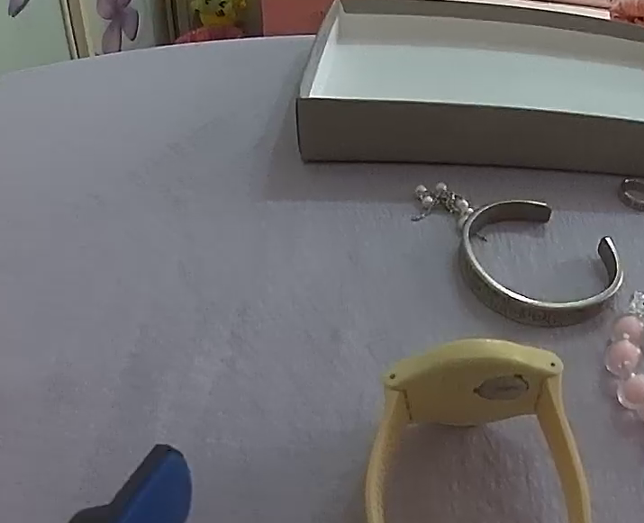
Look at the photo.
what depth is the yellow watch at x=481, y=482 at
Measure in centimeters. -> Around 14.4 centimeters
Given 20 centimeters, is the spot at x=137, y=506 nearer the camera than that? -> Yes
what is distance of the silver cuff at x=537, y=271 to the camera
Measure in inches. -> Around 8.2 inches
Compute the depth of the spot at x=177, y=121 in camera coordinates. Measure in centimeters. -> Around 32.7 centimeters
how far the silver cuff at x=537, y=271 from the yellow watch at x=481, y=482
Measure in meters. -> Around 0.097 meters
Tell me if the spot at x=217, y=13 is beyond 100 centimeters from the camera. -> Yes
